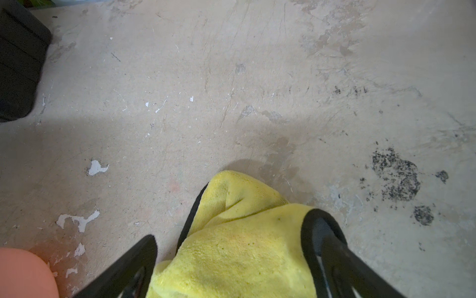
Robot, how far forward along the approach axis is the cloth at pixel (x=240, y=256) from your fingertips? 33 mm
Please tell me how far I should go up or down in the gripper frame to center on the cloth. Down: 62 mm
